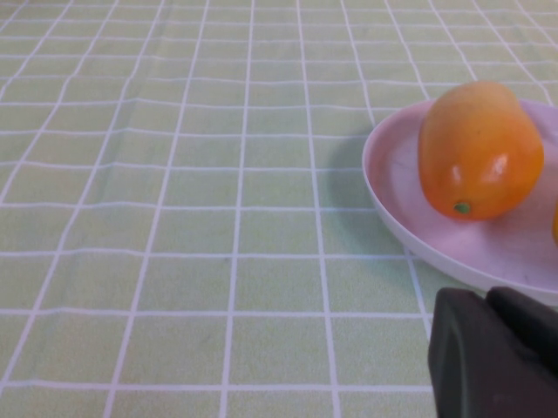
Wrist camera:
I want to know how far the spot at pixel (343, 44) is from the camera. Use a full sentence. The range from the camera to the spot at pixel (343, 44) is 0.491 meters.
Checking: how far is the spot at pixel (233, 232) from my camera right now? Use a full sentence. The estimated depth of the spot at pixel (233, 232) from the camera is 0.307 meters.
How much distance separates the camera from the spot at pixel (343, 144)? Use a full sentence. From the lens, the spot at pixel (343, 144) is about 0.374 meters away.
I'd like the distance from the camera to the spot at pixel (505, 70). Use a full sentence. The camera sees the spot at pixel (505, 70) at a depth of 0.453 meters.
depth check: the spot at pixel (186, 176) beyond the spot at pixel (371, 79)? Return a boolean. false
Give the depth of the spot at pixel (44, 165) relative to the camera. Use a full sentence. From the look of it, the spot at pixel (44, 165) is 0.355 meters from the camera.
